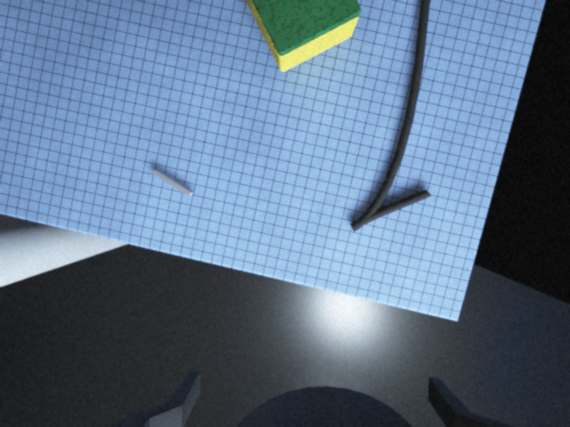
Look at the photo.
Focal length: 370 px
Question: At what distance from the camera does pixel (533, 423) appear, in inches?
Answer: Roughly 46.2 in

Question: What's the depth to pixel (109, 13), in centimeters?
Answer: Roughly 27.3 cm

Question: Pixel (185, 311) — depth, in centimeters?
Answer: Roughly 117.3 cm

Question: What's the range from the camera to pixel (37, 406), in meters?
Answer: Roughly 1.205 m

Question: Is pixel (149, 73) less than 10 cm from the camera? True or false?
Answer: False

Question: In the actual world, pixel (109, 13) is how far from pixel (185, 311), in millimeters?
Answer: Roughly 1027 mm

